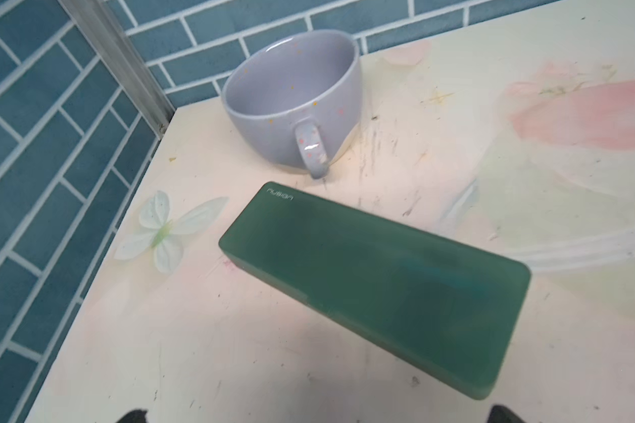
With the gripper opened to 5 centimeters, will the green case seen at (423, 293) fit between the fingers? No.
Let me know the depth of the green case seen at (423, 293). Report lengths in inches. 7.8
